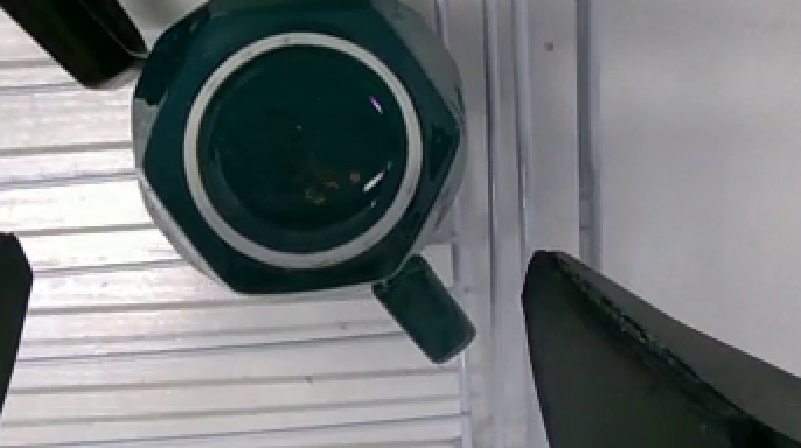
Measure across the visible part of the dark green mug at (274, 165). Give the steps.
Real span ≈ 6.5 cm
Opposite edges: (139, 168), (461, 161)
Apparent span = √((461 − 139)² + (168 − 161)²) = 322 px
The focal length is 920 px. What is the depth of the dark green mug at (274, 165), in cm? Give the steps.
Depth = focal length × real span ÷ apparent span = 920 × 6.5 ÷ 322 = 18.6 cm
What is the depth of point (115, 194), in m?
0.316
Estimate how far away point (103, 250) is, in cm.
32.0
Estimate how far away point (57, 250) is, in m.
0.320
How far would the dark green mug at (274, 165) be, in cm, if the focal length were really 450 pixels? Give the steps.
Depth = focal length × real span ÷ apparent span = 450 × 6.5 ÷ 322 = 9.1 cm
